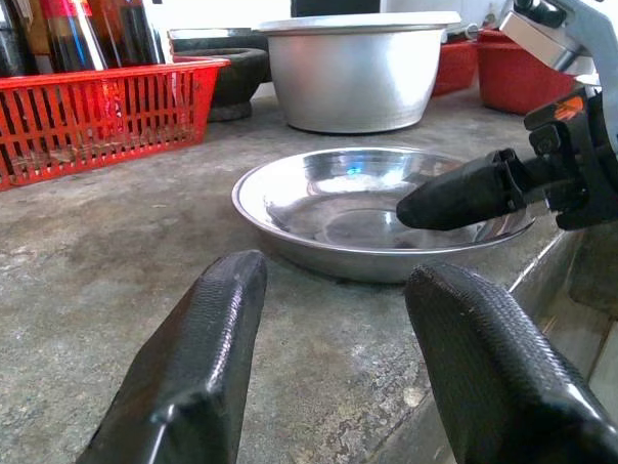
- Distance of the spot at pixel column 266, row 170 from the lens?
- Somewhere near 10.5 inches.
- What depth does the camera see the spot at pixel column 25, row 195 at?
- I'd estimate 13.0 inches.
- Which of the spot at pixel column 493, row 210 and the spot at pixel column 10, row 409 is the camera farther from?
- The farther one is the spot at pixel column 493, row 210.
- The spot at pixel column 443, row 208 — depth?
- Looks like 8.8 inches.
